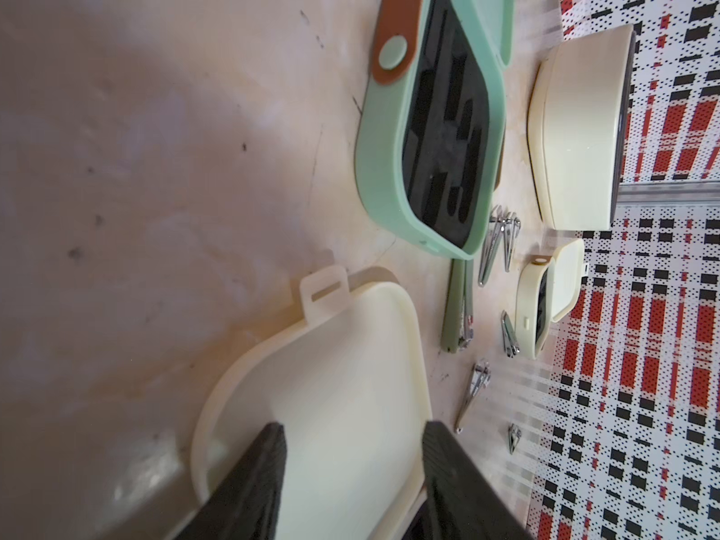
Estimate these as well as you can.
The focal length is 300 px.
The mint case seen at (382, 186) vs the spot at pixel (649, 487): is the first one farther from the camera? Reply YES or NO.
NO
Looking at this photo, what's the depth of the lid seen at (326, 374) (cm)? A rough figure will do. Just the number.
12
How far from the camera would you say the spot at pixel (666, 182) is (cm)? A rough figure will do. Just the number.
68
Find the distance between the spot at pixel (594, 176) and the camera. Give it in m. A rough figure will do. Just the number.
0.31
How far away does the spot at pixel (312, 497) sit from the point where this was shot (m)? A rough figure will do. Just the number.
0.12
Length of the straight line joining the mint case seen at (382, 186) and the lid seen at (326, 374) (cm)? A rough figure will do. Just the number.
7
